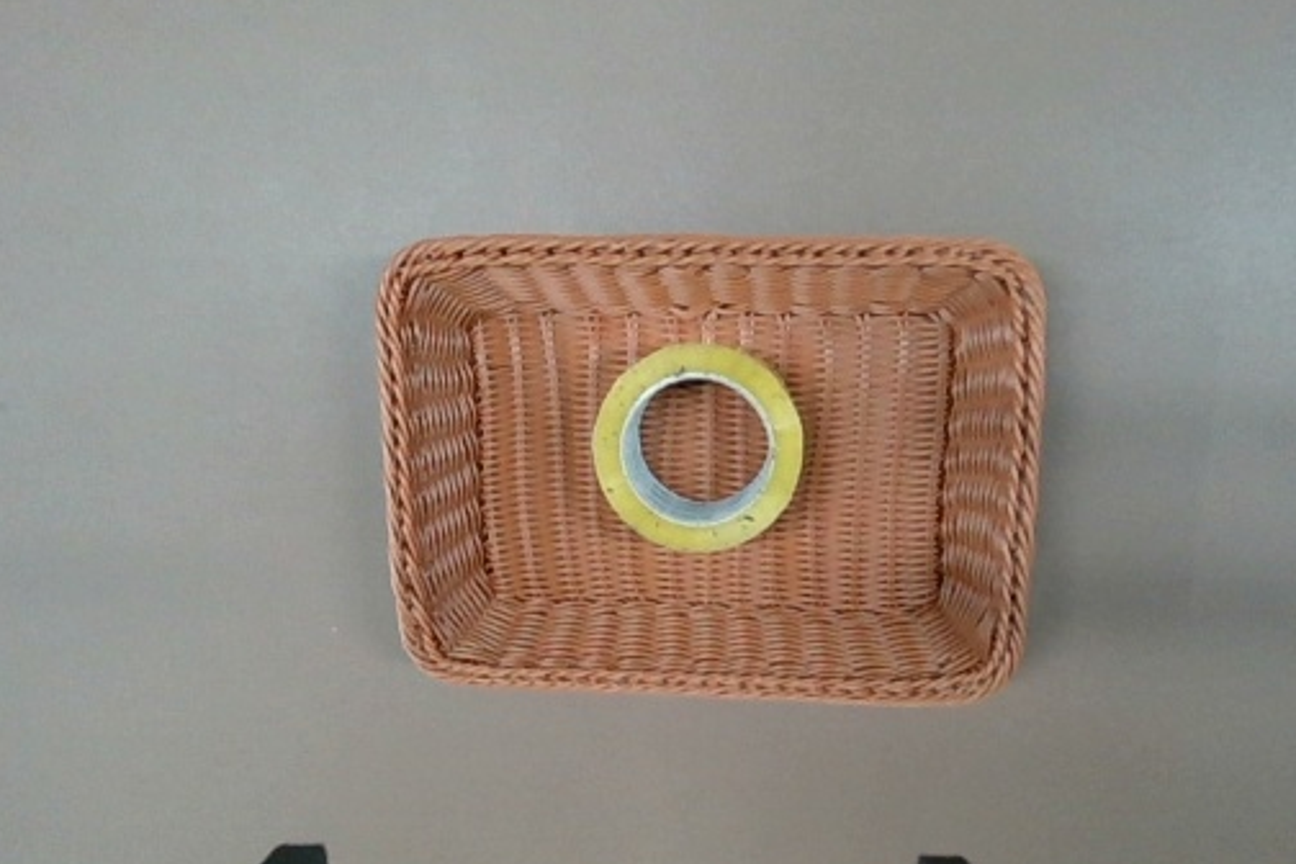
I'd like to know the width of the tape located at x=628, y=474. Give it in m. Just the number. 0.113
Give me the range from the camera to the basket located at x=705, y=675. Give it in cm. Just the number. 55.4
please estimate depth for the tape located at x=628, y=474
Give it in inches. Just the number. 21.5
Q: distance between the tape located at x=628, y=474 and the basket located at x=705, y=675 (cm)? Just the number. 11.9
